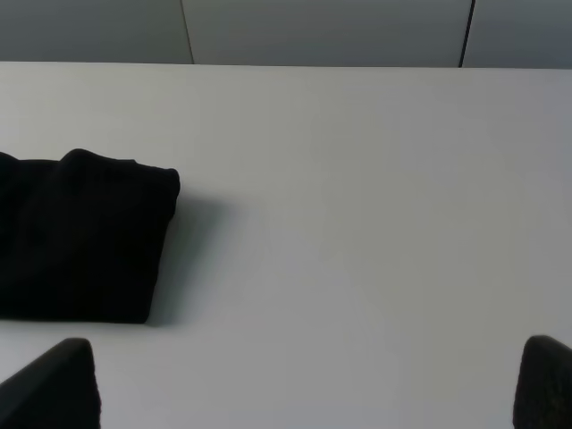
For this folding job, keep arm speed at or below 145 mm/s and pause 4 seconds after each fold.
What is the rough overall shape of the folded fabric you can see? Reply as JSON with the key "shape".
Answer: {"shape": "rectangular"}
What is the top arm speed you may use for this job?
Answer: 145 mm/s
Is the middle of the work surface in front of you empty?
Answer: Yes, it's empty.
So is the spot seen at (80, 236) left of the fingers, or right of them?
Answer: left
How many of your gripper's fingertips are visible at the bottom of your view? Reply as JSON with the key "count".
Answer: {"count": 2}
